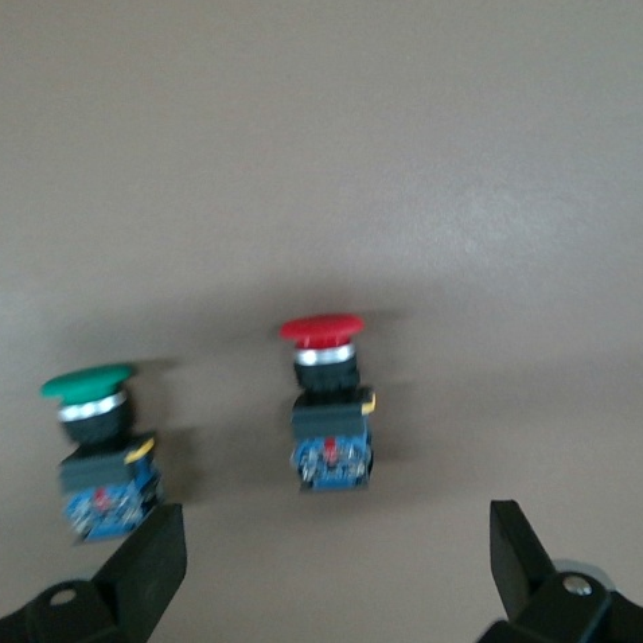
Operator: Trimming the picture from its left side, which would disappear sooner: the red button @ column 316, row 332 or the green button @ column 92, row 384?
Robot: the green button
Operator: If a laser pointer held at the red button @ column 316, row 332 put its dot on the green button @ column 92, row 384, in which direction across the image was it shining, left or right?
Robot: left
